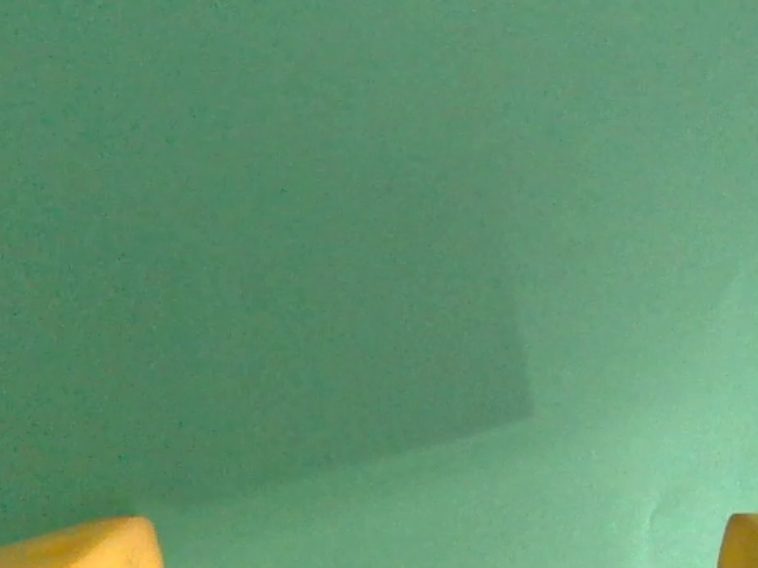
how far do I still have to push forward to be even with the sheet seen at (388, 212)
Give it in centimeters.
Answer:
2.6 cm
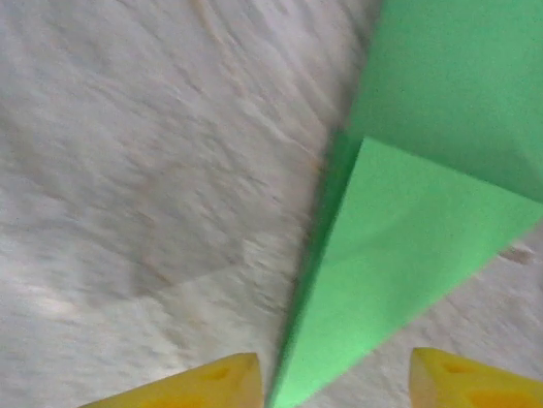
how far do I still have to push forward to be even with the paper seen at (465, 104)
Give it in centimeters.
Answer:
7.3 cm
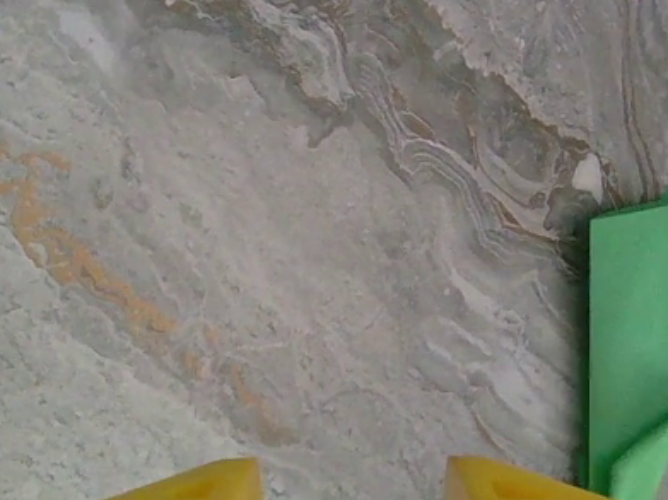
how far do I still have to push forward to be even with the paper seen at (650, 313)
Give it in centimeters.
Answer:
18.4 cm
